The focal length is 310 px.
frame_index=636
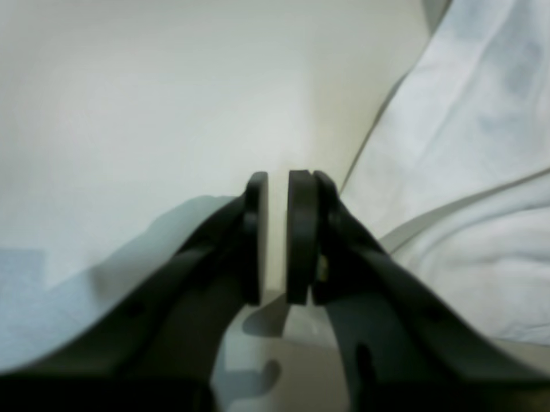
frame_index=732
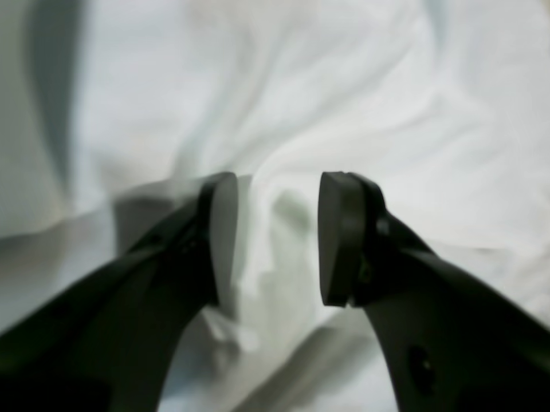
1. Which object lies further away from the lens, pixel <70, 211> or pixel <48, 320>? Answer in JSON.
{"estimate": "pixel <70, 211>"}
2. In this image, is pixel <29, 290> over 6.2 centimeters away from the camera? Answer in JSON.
{"estimate": true}
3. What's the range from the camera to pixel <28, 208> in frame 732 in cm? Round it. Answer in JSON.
{"estimate_cm": 12}
